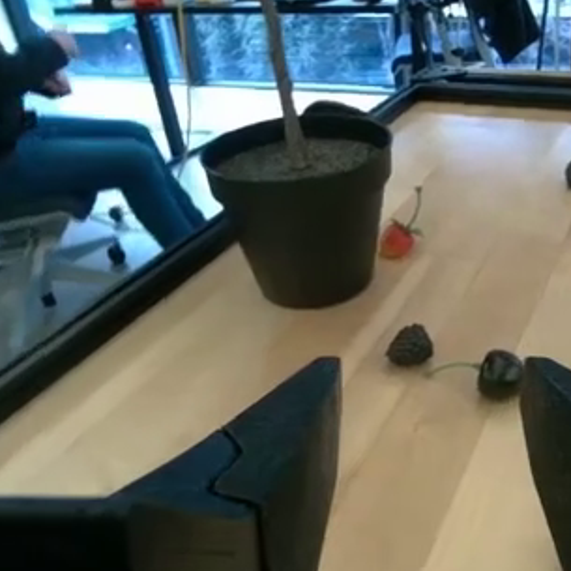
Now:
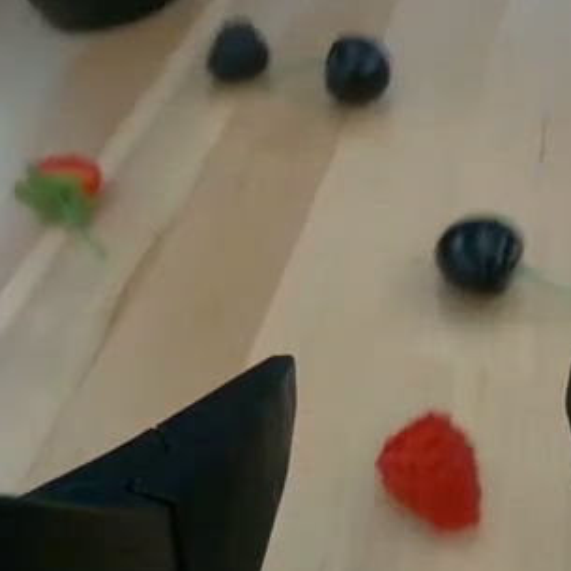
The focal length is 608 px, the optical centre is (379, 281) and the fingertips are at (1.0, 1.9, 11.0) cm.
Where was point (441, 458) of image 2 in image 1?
out of view
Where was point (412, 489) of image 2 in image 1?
out of view
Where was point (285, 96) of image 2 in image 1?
[443, 383]
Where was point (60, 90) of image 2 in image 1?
[273, 350]
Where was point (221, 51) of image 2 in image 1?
[397, 344]
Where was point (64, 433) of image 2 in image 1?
out of view
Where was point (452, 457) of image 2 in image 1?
out of view
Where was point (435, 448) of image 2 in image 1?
out of view
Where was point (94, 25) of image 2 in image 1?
[298, 305]
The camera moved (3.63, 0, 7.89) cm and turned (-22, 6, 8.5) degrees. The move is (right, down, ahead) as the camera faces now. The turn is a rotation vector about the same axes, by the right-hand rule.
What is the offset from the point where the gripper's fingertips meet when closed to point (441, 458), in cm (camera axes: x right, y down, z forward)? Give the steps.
In image 1: out of view, so can't triangulate
Depth by eye ≈ 14.1 cm
Right of the camera = (x - centre x) × depth / focal length = (441 - 379) × 14.1 / 608 = 1.4 cm
Down from the camera = (y - centre y) × depth / focal length = (458 - 281) × 14.1 / 608 = 4.1 cm
From the fingertips = (right, down, depth) - fingertips = (1.4, 4.1, 14.1) - (1.0, 1.9, 11.0) = (0.4, 2.2, 3.1) cm
Would closing now pinch that exact spot? no
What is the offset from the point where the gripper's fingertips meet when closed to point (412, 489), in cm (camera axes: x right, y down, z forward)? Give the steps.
In image 1: out of view, so can't triangulate
Depth by eye ≈ 14.2 cm
Right of the camera = (x - centre x) × depth / focal length = (412 - 379) × 14.2 / 608 = 0.8 cm
Down from the camera = (y - centre y) × depth / focal length = (489 - 281) × 14.2 / 608 = 4.9 cm
From the fingertips = (right, down, depth) - fingertips = (0.8, 4.9, 14.2) - (1.0, 1.9, 11.0) = (-0.2, 3.0, 3.2) cm
Would closing now pinch that exact spot? no
